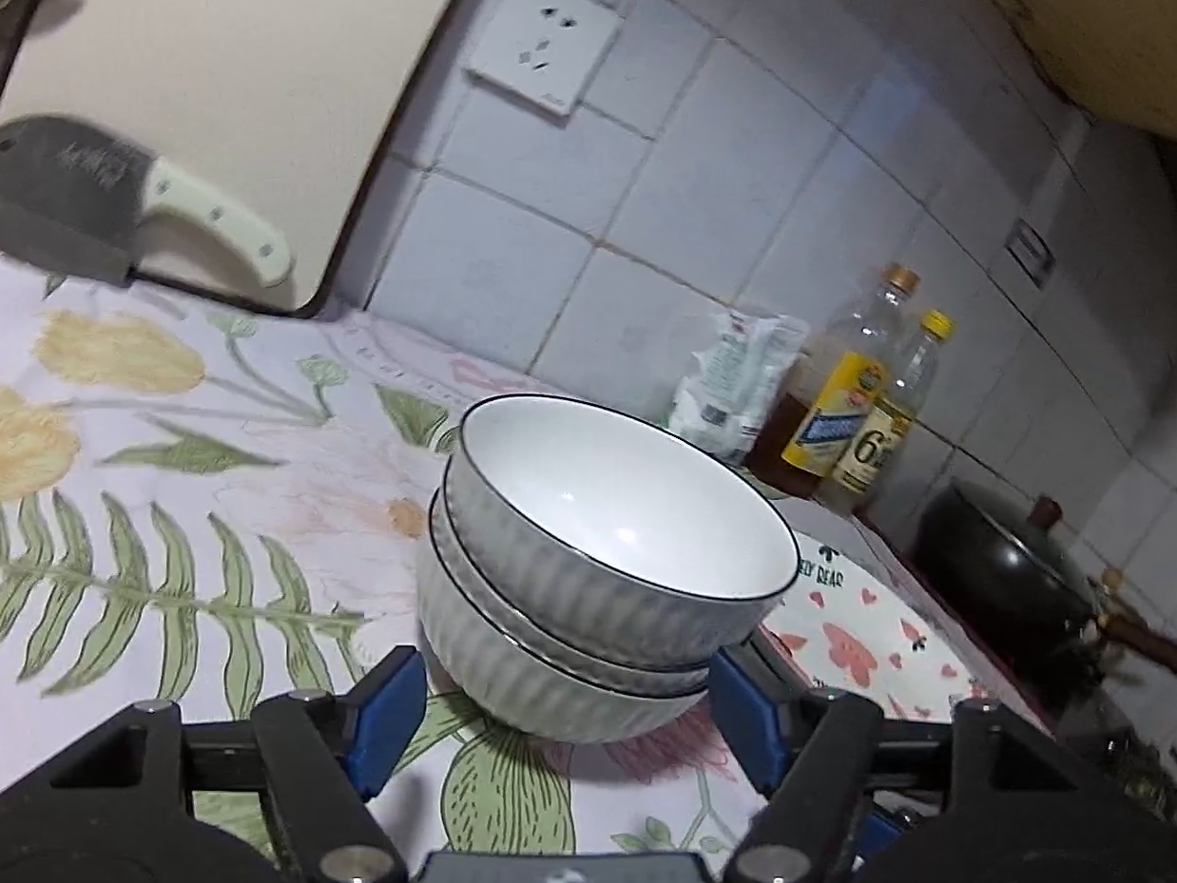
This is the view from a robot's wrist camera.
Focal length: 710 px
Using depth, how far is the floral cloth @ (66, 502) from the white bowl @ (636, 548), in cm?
21.6cm.
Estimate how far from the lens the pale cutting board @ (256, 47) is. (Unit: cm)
34.6cm.
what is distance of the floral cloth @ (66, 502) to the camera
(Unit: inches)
8.5in.
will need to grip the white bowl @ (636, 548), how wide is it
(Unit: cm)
10.0cm.
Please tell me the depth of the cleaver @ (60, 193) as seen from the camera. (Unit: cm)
32.2cm.
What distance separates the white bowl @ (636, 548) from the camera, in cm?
26.3cm.
